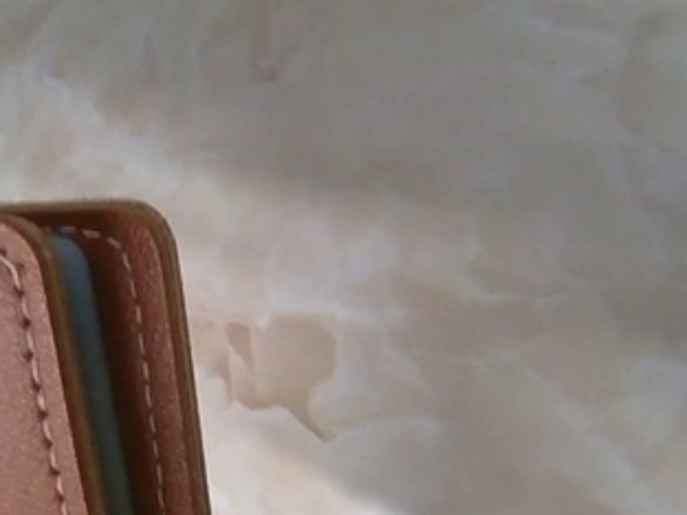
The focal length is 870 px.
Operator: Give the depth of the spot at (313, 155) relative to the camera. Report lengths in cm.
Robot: That's 21.8 cm.
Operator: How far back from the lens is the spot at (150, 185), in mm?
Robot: That's 261 mm.
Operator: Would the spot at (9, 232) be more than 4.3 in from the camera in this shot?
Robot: Nope
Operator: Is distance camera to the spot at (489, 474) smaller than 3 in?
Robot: Nope
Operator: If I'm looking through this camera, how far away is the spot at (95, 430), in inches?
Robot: Around 3.2 in.
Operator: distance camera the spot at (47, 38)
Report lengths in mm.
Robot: Roughly 315 mm from the viewpoint.
